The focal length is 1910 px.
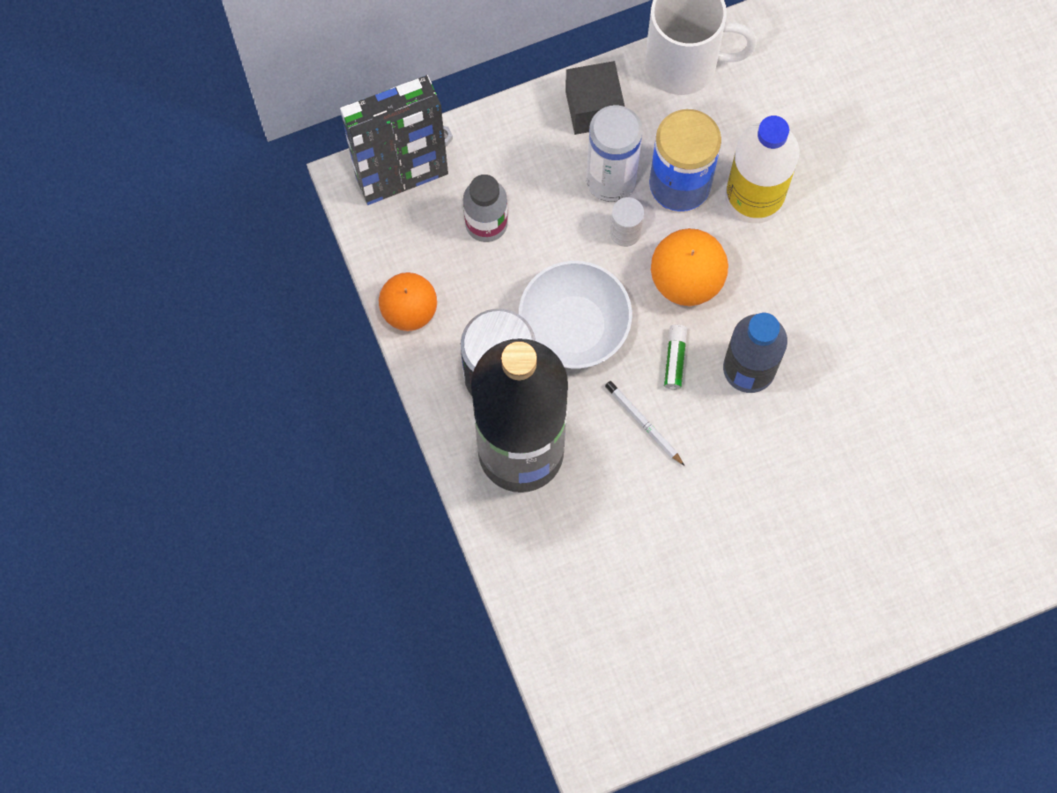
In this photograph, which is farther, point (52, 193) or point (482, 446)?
point (52, 193)

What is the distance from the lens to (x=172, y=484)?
2.604 m

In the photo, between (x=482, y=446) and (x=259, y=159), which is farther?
(x=259, y=159)

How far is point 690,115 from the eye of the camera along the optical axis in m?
1.928

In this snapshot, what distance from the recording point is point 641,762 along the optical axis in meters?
1.865

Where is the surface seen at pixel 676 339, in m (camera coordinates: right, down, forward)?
(0.153, -0.058, 1.969)

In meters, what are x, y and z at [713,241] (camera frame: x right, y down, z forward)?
(0.189, -0.158, 1.952)

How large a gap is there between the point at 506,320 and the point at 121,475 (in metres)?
0.922

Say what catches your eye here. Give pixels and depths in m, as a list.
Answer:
- can (613,152): 1.907 m

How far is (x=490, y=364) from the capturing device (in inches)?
67.14

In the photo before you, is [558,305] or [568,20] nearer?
[558,305]

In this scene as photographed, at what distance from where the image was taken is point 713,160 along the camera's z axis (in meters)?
1.925

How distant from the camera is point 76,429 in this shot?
262.6 centimetres

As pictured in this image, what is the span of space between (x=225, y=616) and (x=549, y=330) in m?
0.794

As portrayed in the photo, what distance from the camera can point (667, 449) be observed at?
76.64 inches

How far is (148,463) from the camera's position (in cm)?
261.2

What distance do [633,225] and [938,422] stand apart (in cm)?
37.3

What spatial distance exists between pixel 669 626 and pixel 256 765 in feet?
2.668
